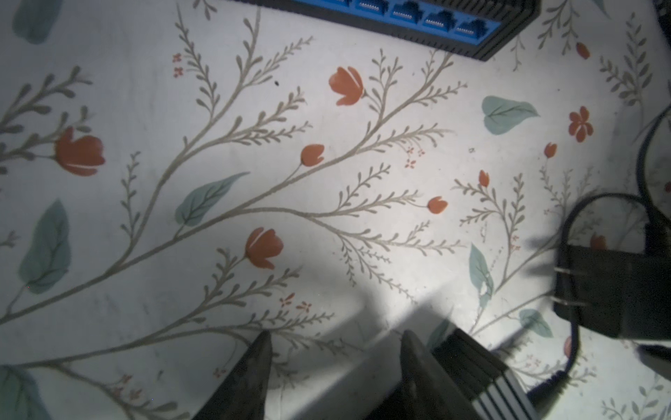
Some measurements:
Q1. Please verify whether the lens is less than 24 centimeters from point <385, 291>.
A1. yep

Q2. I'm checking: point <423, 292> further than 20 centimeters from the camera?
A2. nope

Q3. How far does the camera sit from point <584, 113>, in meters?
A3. 0.126 meters

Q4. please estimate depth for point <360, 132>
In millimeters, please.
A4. 105 millimeters

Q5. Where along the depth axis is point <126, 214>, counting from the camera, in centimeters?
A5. 9.0 centimeters

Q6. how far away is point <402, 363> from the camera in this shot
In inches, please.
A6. 3.6 inches

